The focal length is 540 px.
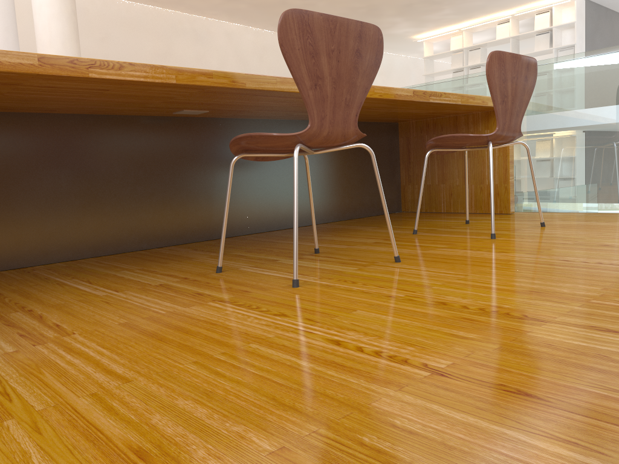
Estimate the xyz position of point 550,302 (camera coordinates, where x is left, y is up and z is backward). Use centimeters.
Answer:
(-48, -14, -107)

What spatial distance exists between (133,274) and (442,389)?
1.23 metres

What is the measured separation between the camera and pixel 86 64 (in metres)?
1.36

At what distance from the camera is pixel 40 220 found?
1.98 m

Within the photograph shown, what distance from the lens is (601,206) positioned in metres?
2.65

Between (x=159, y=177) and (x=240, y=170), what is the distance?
0.42 metres

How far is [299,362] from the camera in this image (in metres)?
0.82

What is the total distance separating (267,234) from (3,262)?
43.6 inches

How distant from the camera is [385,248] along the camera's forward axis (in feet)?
6.32

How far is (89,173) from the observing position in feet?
6.86

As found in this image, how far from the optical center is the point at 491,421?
1.96 feet

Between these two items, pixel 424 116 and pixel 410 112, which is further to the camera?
pixel 424 116

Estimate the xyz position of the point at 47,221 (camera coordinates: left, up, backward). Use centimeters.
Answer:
(98, 4, -200)

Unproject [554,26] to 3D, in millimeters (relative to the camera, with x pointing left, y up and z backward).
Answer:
(-3869, 3257, -8482)

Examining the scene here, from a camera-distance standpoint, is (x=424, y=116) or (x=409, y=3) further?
(x=409, y=3)

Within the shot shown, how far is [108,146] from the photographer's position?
2135 mm

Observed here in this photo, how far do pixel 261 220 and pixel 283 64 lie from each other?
770 centimetres

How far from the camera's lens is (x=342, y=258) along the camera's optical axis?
5.77ft

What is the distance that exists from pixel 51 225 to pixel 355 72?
128 centimetres

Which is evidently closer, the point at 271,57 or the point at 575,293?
the point at 575,293

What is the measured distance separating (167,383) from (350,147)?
98cm

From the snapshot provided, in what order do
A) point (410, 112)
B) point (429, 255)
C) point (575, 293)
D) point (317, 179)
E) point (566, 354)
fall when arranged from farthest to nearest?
point (317, 179) > point (410, 112) > point (429, 255) > point (575, 293) > point (566, 354)

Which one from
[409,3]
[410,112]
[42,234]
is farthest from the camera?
[409,3]
